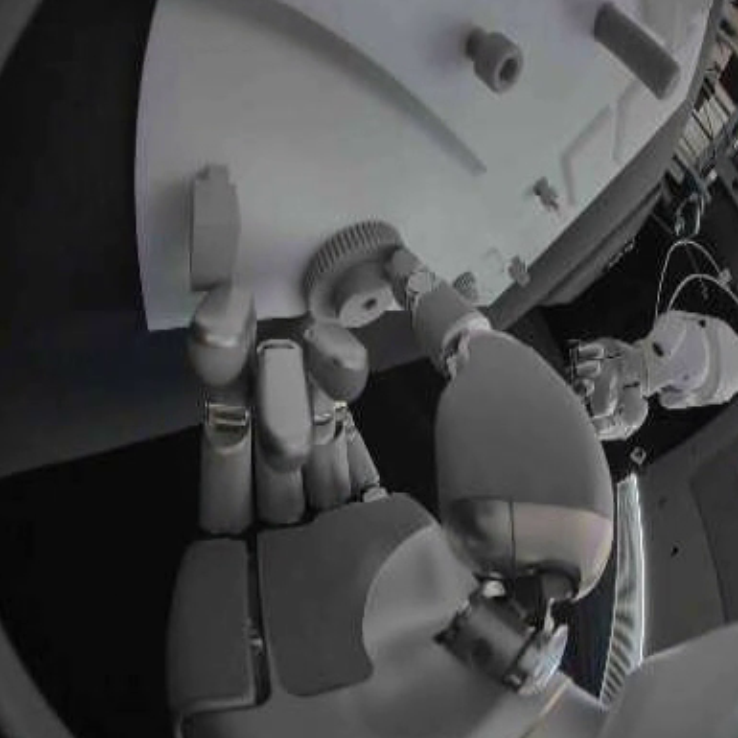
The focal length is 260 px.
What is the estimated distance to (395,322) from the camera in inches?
9.58

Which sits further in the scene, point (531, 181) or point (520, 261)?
point (520, 261)

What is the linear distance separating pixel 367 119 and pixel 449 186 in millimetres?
62

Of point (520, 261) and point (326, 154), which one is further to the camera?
point (520, 261)

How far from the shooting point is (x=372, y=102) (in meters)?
0.068

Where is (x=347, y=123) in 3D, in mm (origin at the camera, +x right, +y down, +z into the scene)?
(-8, -66, 71)

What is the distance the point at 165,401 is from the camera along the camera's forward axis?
0.153 meters

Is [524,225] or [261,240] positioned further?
[524,225]

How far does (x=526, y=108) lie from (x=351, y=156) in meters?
0.087

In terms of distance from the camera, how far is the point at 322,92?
0.060 m

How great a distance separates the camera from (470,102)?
6.8cm

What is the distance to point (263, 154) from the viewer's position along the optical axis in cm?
6.8

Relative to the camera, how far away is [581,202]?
201 millimetres

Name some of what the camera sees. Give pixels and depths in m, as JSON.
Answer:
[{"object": "small gear", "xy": [349, 269], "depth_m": 0.118}]

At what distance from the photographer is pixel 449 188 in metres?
0.118

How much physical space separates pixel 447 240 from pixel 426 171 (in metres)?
0.063

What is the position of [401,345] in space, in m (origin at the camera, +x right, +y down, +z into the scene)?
(0.039, -0.022, 0.308)

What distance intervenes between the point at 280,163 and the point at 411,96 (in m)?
0.049
